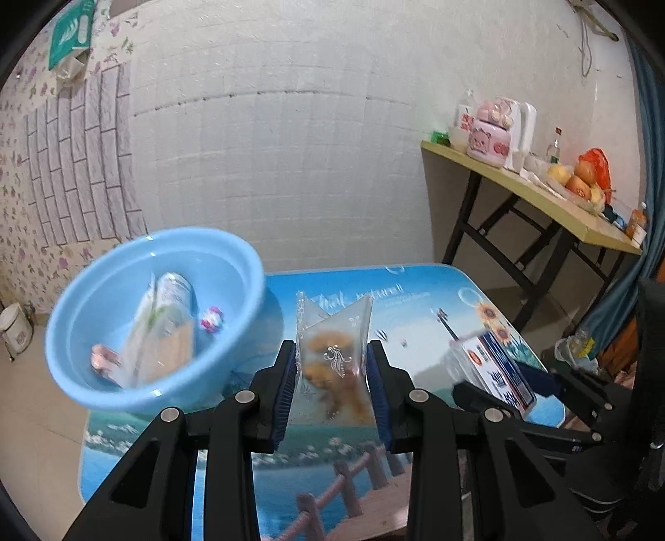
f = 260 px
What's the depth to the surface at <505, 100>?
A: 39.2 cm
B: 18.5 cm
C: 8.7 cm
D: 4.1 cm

A: 39.2 cm

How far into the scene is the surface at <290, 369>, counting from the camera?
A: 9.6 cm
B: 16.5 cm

A: 9.6 cm

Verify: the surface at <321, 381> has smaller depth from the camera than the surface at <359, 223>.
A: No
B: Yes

B: Yes

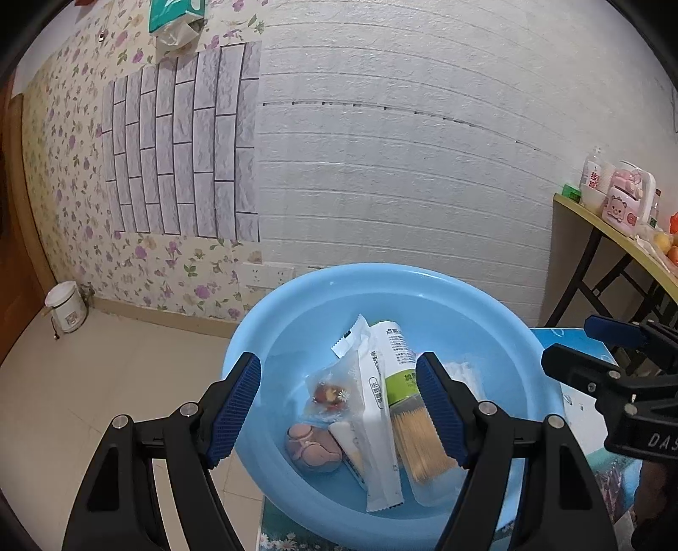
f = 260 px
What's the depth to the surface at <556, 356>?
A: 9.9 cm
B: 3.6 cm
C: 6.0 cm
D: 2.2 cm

A: 9.9 cm

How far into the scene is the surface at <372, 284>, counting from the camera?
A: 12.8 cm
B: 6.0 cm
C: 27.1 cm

C: 27.1 cm

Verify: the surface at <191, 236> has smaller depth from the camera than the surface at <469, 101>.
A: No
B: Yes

A: No

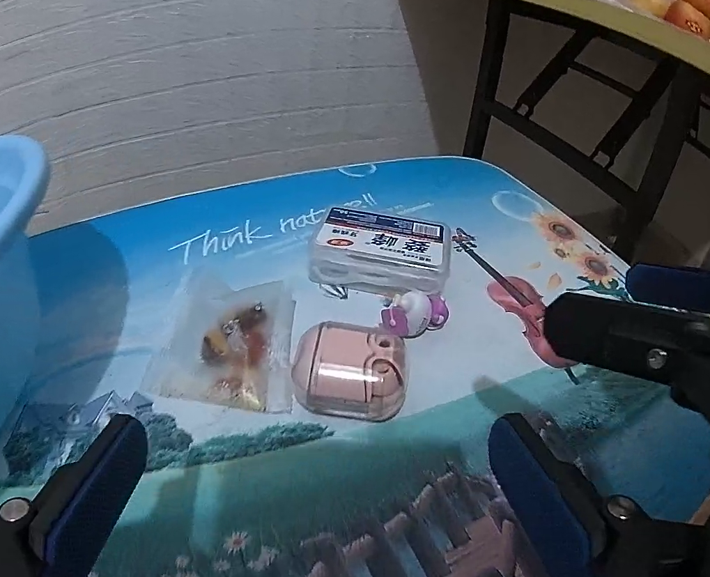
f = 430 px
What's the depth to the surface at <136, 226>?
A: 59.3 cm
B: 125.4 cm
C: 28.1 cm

C: 28.1 cm

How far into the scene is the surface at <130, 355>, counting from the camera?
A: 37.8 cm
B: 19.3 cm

B: 19.3 cm

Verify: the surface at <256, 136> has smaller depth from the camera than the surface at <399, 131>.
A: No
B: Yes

B: Yes

